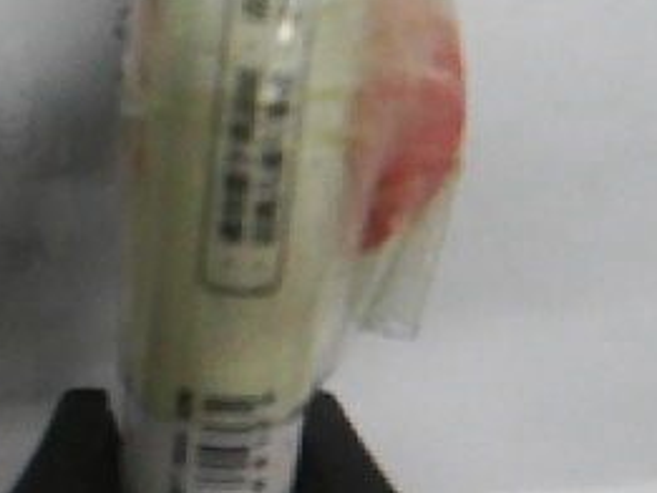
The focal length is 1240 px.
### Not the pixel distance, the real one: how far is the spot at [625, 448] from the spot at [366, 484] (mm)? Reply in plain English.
The real-world distance between the spot at [625, 448] and the spot at [366, 484] is approximately 73 mm.

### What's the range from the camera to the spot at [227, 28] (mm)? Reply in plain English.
From where the picture was taken, the spot at [227, 28] is about 81 mm away.

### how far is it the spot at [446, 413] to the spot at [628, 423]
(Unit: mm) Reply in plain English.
The distance from the spot at [446, 413] to the spot at [628, 423] is 23 mm.

